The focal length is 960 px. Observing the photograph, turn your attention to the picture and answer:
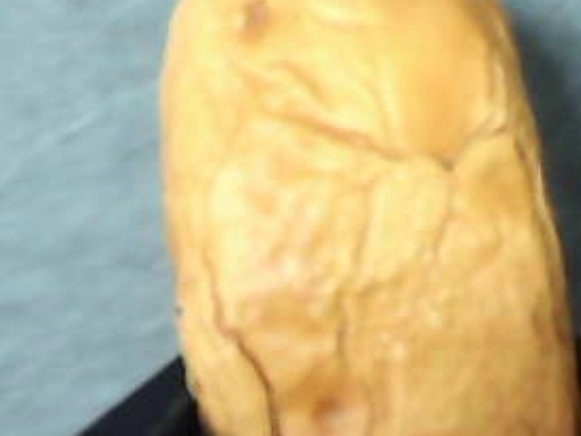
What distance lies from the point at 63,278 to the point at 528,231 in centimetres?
8.2

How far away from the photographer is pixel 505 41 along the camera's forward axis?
106mm

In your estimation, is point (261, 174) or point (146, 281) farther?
point (146, 281)

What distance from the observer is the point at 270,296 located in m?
0.096

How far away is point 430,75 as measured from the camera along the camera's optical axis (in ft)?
0.321

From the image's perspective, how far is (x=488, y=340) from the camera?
3.75 inches

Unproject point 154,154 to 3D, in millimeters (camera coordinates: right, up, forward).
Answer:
(-21, 10, 154)

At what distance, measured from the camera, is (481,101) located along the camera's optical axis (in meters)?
0.099

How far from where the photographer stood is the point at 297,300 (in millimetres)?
95

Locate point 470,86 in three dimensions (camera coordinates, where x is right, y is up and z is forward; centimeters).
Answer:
(1.9, 1.4, 9.9)

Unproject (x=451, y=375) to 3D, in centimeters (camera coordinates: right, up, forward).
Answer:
(1.6, -1.5, 9.4)

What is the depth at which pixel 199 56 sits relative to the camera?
0.104 metres

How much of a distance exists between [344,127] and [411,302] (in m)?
0.019

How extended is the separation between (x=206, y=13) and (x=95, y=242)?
0.059 metres

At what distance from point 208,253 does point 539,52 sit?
0.071 meters

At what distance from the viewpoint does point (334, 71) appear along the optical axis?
0.098 m

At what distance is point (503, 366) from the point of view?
0.095 meters

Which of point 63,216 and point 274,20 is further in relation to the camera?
point 63,216

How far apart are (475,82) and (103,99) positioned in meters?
0.075

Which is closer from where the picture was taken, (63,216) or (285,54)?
(285,54)
